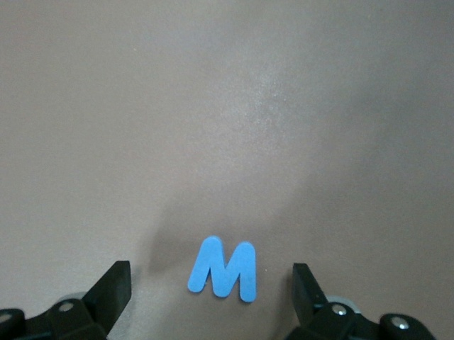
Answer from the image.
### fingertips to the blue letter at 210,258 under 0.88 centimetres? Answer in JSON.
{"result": false}

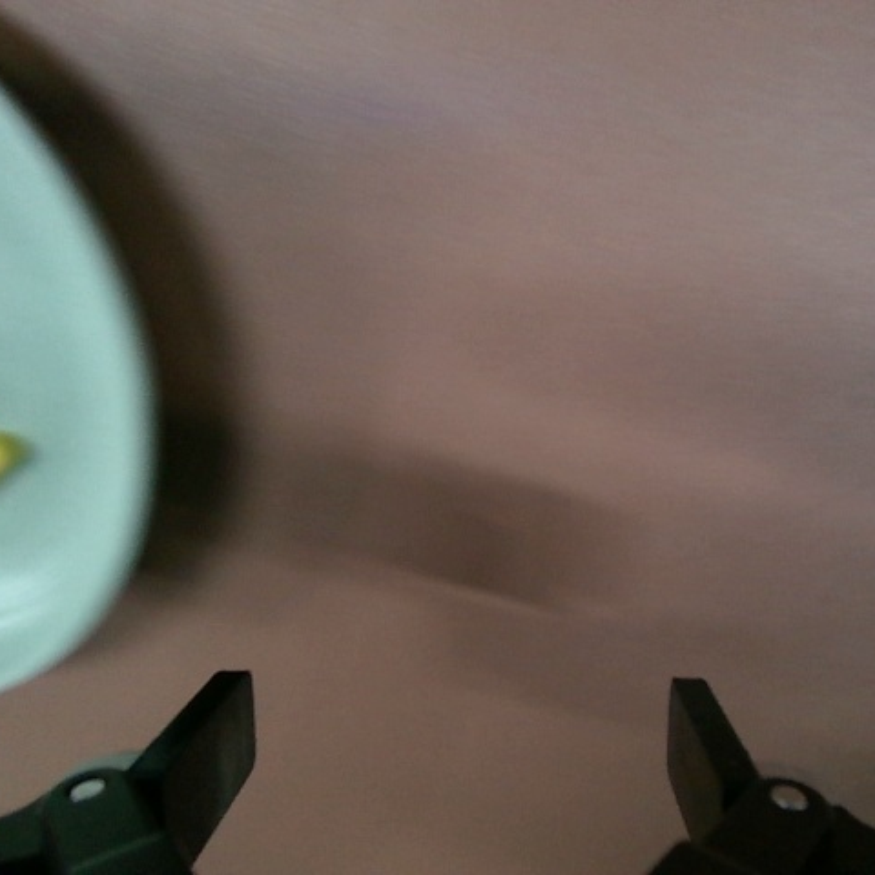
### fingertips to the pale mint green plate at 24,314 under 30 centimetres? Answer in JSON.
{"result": true}

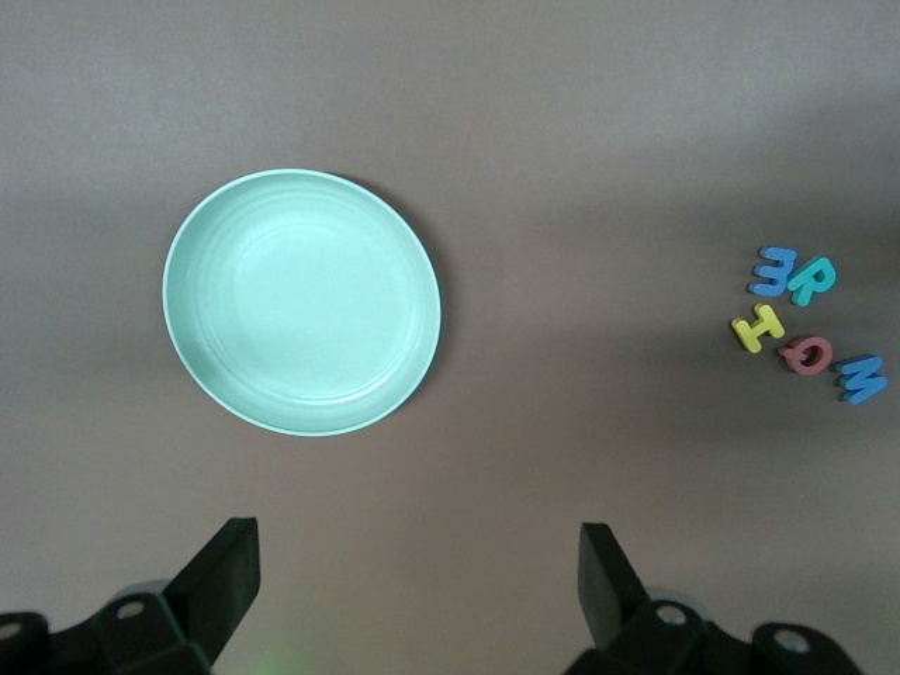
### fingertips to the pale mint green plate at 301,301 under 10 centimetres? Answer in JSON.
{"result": false}

